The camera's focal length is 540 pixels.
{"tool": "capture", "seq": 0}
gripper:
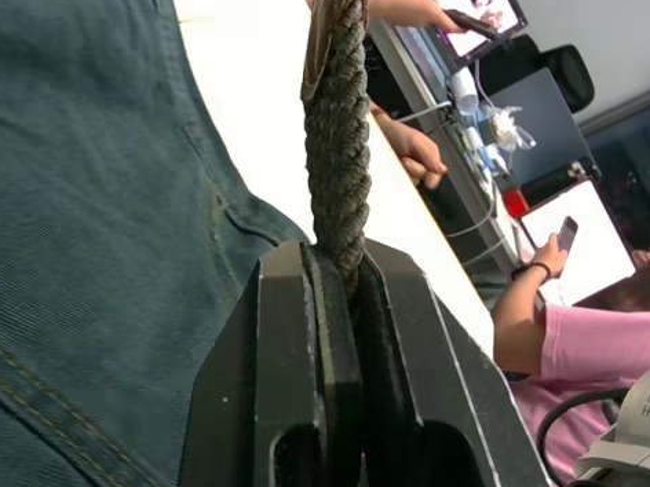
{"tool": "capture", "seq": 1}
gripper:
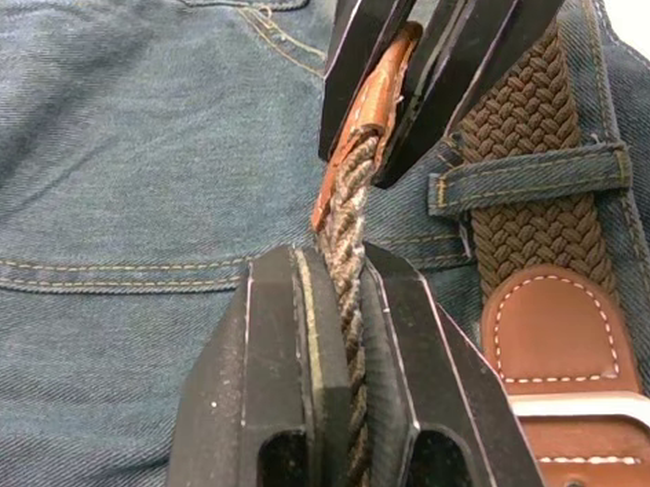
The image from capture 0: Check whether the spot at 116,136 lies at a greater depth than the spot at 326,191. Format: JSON {"value": true}
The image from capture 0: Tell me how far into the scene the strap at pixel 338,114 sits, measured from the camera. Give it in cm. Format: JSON {"value_cm": 8.2}
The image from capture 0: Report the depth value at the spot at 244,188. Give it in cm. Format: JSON {"value_cm": 29.4}
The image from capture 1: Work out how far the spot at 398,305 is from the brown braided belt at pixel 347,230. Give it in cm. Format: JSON {"value_cm": 1.7}
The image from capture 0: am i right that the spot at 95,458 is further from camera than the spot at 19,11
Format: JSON {"value": false}
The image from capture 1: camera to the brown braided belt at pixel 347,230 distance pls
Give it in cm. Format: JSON {"value_cm": 8.2}
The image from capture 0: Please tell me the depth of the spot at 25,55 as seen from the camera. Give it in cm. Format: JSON {"value_cm": 17.1}
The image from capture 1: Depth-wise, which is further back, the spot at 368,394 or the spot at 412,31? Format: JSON {"value": "spot at 412,31"}
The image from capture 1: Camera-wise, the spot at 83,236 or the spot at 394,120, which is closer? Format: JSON {"value": "spot at 394,120"}
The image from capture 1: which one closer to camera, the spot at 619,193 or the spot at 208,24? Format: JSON {"value": "spot at 619,193"}
